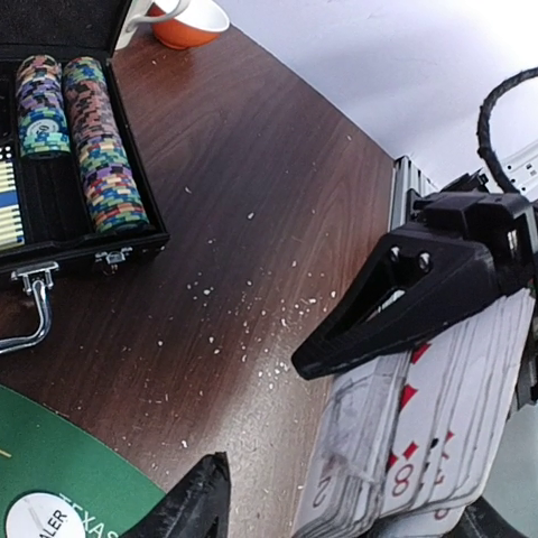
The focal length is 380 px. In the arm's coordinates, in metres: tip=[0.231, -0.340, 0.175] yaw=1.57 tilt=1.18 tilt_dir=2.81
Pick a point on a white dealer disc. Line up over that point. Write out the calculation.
White dealer disc: at (46, 518)
Where the gripper would land: (162, 485)
Offset right in the picture ~ -0.070 m
Offset up in the picture ~ -0.037 m
Picture right, in the arm's axes = (cos(yaw), sin(yaw)) = (cos(1.57), sin(1.57)) = (0.001, 1.000)
Picture up, in the arm's axes = (-sin(yaw), cos(yaw)) = (-1.000, 0.001)
Move = offset right * picture right + offset up * picture up = -0.070 * (0.001, 1.000) + (-0.037) * (-1.000, 0.001) = (0.037, -0.070) m
Target = tip + move = (0.231, -0.340) + (0.037, -0.070) = (0.268, -0.410) m
Length of the move = sqrt(0.037**2 + (-0.070)**2) = 0.079 m
Already lined up (within 0.02 m)? 0.079 >= 0.02, so no
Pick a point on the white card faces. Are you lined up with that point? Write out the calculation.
White card faces: at (444, 404)
Where the gripper would land: (162, 485)
Offset right in the picture ~ 0.025 m
Offset up in the picture ~ 0.018 m
Picture right, in the arm's axes = (cos(yaw), sin(yaw)) = (cos(1.57), sin(1.57)) = (0.001, 1.000)
Picture up, in the arm's axes = (-sin(yaw), cos(yaw)) = (-1.000, 0.001)
Move = offset right * picture right + offset up * picture up = 0.025 * (0.001, 1.000) + 0.018 * (-1.000, 0.001) = (-0.018, 0.025) m
Target = tip + move = (0.231, -0.340) + (-0.018, 0.025) = (0.213, -0.315) m
Length of the move = sqrt((-0.018)**2 + 0.025**2) = 0.031 m
Lined up (within 0.02 m)? 0.031 >= 0.02, so no
